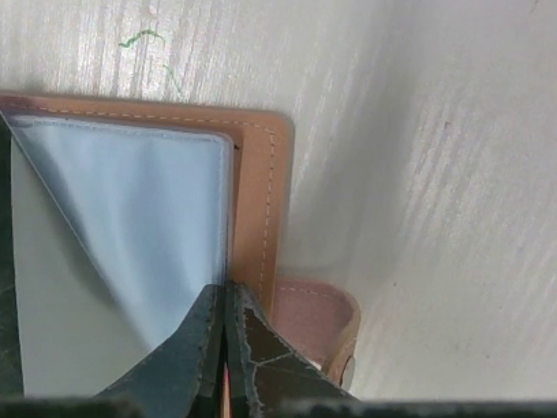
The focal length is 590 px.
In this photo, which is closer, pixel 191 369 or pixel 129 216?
pixel 191 369

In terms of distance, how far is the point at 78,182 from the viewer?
136 mm

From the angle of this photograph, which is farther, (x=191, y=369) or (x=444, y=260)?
(x=444, y=260)

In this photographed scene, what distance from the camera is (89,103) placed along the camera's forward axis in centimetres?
14.0

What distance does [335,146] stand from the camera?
0.139 m

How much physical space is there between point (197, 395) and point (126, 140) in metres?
0.072

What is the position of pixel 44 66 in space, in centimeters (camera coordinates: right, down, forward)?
(-5.7, -3.5, 13.9)

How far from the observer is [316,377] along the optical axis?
8.7 centimetres

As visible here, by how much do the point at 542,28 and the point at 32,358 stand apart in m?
0.143

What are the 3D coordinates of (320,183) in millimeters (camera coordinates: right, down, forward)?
(10, -6, 142)

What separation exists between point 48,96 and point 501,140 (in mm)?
106

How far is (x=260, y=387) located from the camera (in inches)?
3.20

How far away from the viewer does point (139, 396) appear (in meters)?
0.077

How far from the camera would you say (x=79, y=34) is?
5.36 inches

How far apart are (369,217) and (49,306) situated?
0.082 metres

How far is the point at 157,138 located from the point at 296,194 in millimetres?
36

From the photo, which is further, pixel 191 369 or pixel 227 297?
pixel 227 297

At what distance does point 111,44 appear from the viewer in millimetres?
136

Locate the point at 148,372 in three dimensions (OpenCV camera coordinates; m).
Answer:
(-0.020, 0.025, 0.087)

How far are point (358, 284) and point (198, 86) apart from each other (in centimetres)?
6.2

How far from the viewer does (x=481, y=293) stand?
147 millimetres
